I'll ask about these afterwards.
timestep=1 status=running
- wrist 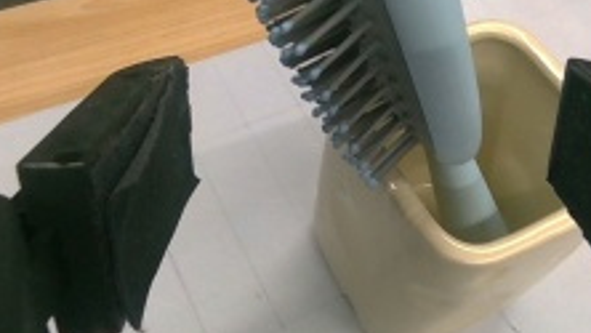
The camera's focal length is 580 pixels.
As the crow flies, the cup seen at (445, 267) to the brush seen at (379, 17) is 76mm.
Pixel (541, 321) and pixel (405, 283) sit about 113mm from each other.
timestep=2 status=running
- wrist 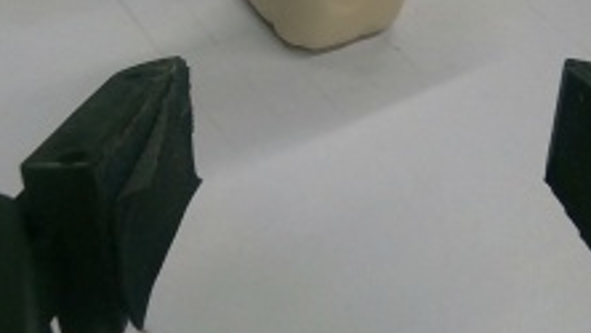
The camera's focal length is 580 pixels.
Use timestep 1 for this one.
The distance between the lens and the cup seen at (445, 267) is 162mm.
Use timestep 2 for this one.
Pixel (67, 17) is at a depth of 315mm.
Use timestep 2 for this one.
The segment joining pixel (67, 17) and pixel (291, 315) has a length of 201mm.
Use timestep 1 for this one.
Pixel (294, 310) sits 257mm from the camera.
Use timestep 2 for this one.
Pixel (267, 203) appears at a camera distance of 260mm.
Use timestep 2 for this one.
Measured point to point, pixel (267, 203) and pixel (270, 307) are 48mm apart.
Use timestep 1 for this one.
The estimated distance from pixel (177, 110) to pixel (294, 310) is 174mm.
